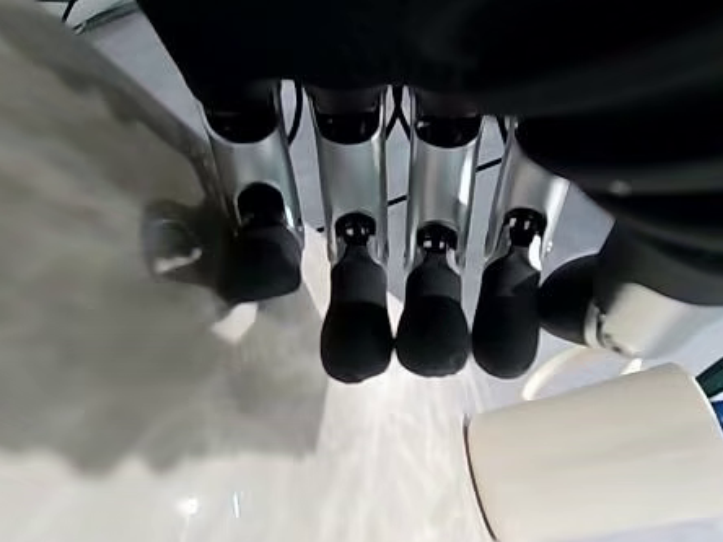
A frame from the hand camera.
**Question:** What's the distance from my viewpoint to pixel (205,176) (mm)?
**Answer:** 129 millimetres.

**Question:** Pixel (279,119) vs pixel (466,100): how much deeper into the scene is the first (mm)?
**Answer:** 44 millimetres.

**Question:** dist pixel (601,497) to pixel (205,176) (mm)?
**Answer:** 248 millimetres.

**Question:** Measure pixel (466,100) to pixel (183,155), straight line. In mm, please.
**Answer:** 73 millimetres.

